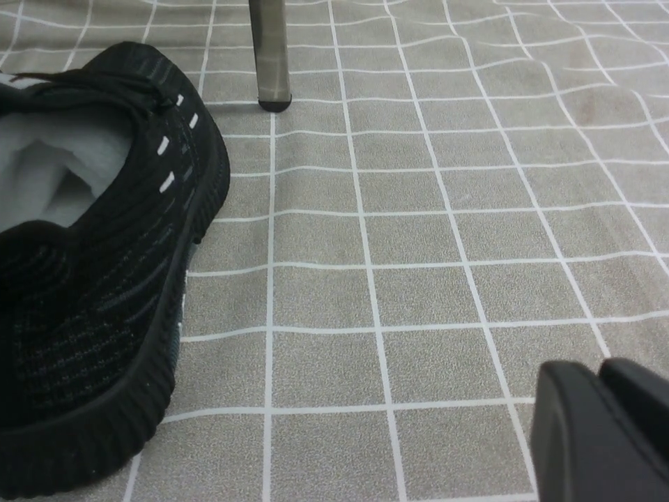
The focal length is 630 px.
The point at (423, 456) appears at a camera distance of 233 mm.
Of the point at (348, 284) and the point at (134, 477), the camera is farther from the point at (348, 284).
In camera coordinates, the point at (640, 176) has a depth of 357 mm.
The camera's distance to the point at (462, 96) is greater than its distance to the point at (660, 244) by 99 mm.
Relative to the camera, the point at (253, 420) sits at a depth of 243 mm.
